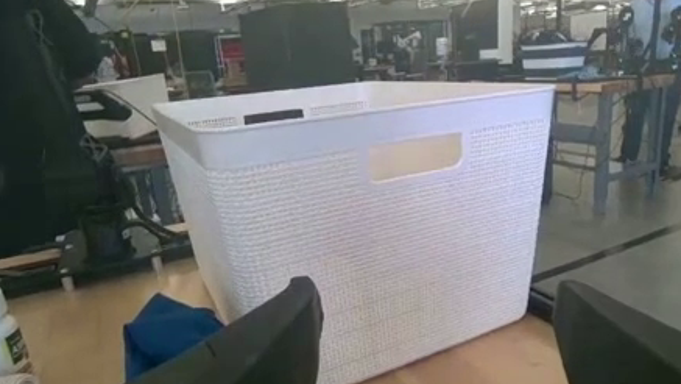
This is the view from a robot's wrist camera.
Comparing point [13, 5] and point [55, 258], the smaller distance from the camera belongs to point [13, 5].
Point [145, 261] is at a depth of 698 mm.
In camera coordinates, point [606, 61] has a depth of 3268 mm.
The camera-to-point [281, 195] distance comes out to 322 mm.
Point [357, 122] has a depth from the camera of 332 mm.
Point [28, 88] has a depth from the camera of 598 mm.
